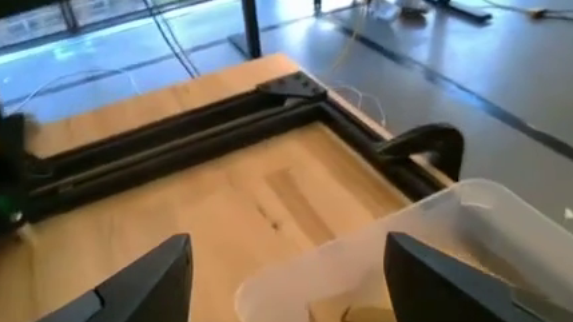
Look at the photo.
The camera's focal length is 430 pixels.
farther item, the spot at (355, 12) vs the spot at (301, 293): the spot at (355, 12)
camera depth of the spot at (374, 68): 2.41 metres
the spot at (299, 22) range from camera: 3.07 metres
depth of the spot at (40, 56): 3.07 metres
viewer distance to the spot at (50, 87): 2.66 metres
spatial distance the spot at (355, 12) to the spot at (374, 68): 0.86 metres
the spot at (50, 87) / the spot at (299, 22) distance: 1.72 metres
